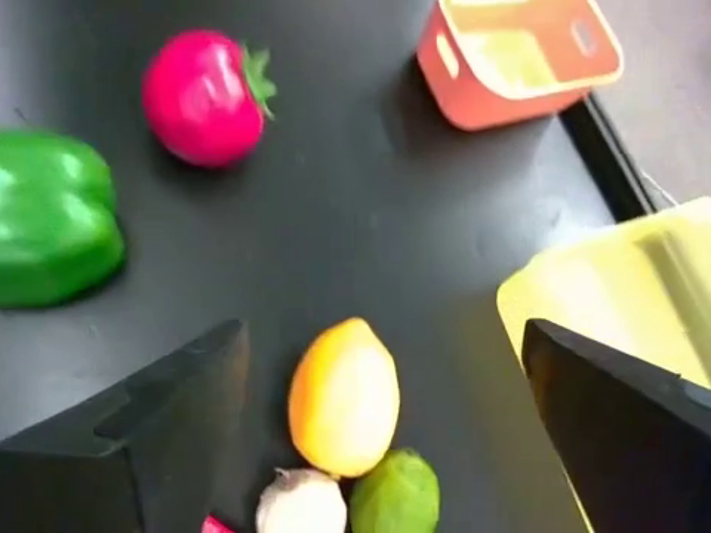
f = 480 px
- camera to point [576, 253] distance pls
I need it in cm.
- 32.7 cm
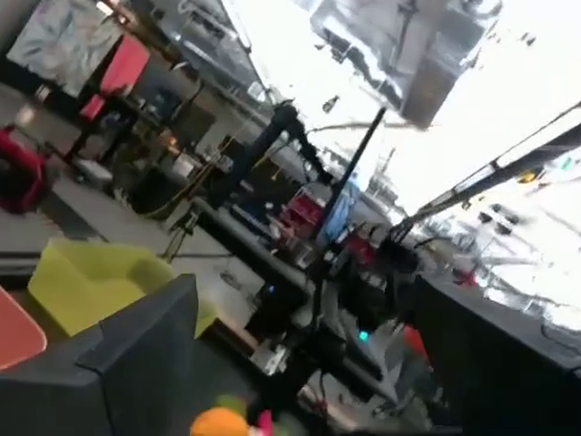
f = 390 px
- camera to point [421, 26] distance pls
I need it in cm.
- 366.5 cm
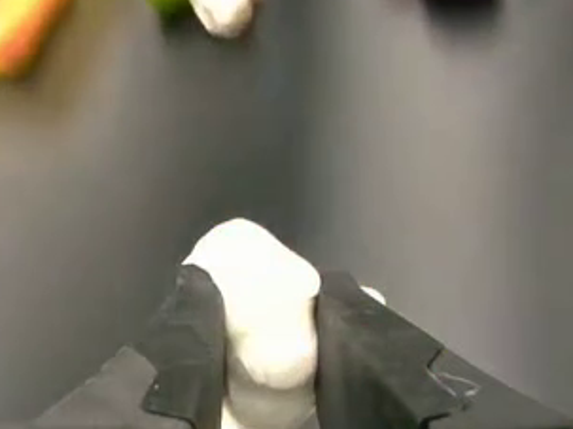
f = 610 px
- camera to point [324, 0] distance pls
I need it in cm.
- 50.9 cm
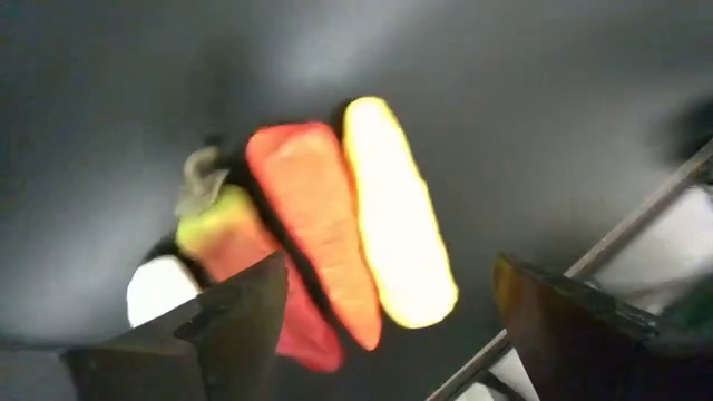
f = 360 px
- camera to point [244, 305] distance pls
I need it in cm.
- 7.5 cm
